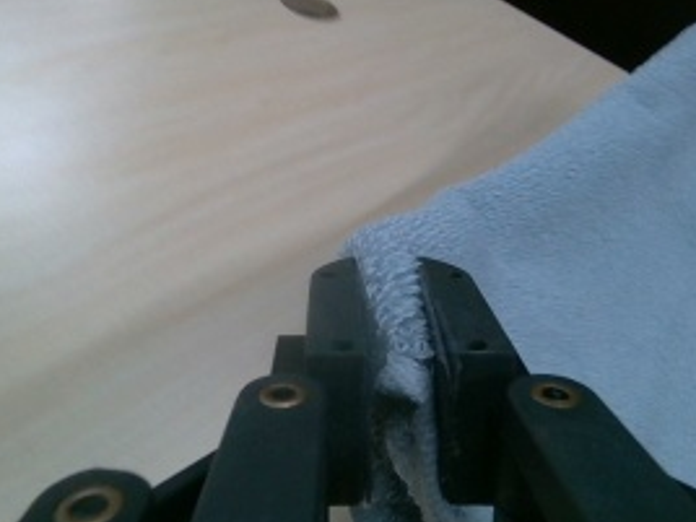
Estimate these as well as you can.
Is the spot at (180, 240) farther from the camera than the spot at (45, 390), or is it the other way around? Reply in plain English.
Answer: the spot at (180, 240)
Find the distance between the spot at (640, 157) and the camera. [mm] Reply in plain English.
Answer: Estimated at 238 mm.
whats closer to the camera the spot at (383, 79) or the spot at (609, 157)
Reply in plain English.
Answer: the spot at (609, 157)
please estimate depth for the spot at (242, 349)
[mm] Reply in plain English.
Answer: The depth is 216 mm.
